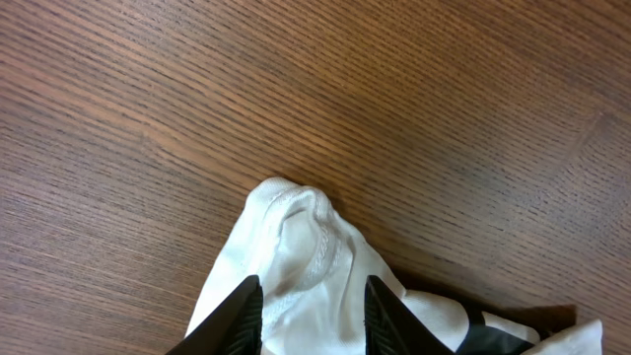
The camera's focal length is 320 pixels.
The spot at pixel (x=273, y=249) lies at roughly 12.0 centimetres from the camera.
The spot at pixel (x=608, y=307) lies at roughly 16.5 centimetres from the camera.
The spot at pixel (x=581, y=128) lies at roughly 13.5 centimetres from the camera.
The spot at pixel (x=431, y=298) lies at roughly 14.0 centimetres from the camera.
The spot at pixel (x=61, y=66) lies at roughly 11.4 centimetres from the camera.
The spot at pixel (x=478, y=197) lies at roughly 14.1 centimetres from the camera.
